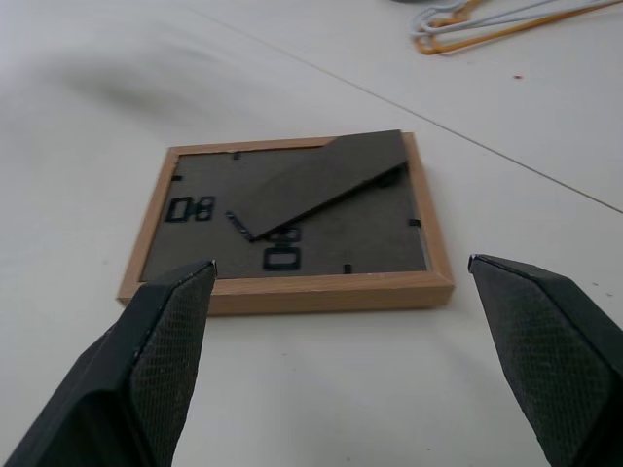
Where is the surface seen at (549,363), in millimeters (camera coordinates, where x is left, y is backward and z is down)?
(-45, -70, 24)

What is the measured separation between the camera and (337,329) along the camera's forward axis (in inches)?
7.38

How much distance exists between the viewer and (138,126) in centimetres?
32.0

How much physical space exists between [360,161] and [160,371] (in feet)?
0.583

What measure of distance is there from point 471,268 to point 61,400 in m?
0.097

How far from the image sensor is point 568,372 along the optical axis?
2.59 inches

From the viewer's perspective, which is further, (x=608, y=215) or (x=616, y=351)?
(x=608, y=215)

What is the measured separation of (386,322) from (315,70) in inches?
9.93

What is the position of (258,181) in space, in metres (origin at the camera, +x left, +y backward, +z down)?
(0.028, -0.227, -0.031)

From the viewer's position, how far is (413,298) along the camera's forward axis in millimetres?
180

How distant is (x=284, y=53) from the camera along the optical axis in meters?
0.373

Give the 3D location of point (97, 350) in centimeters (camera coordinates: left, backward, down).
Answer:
(3.5, -6.3, 2.0)

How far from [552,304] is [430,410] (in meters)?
0.108

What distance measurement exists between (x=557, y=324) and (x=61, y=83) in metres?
0.450

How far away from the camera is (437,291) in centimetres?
17.6

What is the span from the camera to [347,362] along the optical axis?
6.95 inches

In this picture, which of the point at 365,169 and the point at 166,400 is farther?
the point at 365,169

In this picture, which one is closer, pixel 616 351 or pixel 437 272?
pixel 616 351

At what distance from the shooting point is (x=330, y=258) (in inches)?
7.45

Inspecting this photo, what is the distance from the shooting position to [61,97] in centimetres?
35.9
